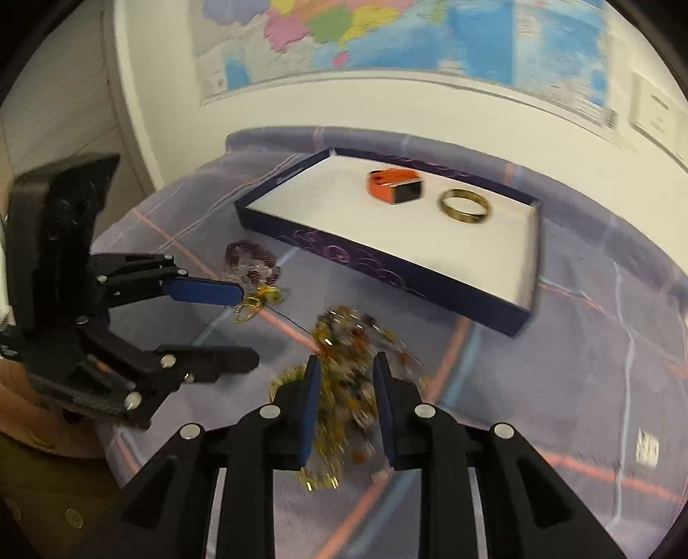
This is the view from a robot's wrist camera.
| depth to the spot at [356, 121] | 38.1 centimeters |
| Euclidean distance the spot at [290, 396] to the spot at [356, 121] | 44.8 centimeters |
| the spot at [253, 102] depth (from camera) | 45.9 centimeters |
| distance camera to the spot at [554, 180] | 24.9 centimeters |
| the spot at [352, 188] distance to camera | 30.8 centimeters |
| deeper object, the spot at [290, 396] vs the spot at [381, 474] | the spot at [381, 474] |
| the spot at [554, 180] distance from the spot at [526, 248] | 15.6 centimeters |
